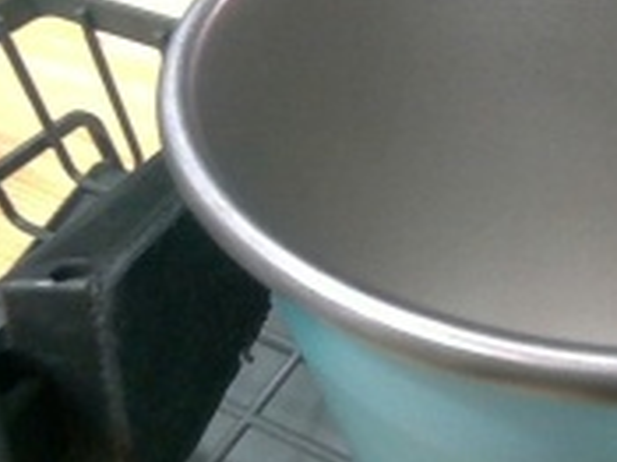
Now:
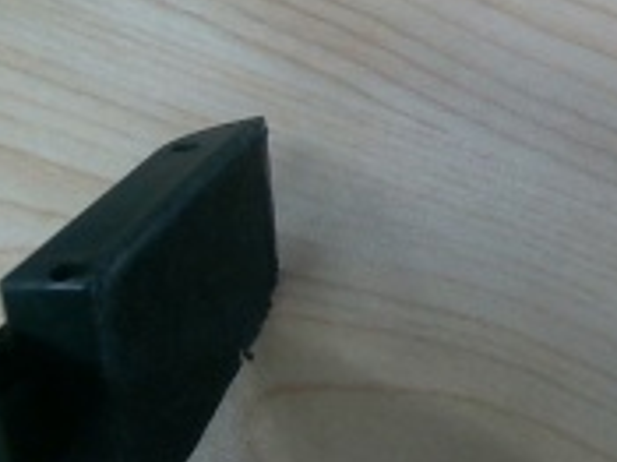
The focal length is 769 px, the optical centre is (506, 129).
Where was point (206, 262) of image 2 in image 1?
on the gripper
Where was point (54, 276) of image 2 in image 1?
on the gripper
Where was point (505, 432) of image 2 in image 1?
out of view
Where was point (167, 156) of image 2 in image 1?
on the gripper
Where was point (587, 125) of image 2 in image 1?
out of view
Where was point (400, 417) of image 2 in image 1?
out of view
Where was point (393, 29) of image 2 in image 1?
out of view
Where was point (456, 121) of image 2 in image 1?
out of view
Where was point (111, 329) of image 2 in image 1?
on the gripper
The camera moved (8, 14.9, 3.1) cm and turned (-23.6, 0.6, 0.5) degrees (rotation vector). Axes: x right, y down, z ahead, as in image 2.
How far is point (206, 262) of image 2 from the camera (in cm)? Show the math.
Match in image 1: it moves with the camera, so can't triangulate
Depth by eye ≈ 7.4 cm
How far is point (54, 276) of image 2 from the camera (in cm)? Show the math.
Match in image 1: it moves with the camera, so can't triangulate
Depth by eye ≈ 5.9 cm
